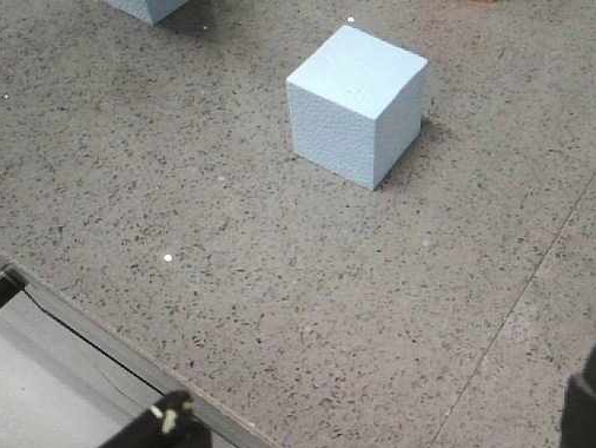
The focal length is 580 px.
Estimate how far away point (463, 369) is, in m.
0.298
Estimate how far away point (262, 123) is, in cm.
38.9
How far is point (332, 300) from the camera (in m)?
0.318
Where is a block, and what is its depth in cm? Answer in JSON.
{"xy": [356, 93], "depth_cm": 32.0}
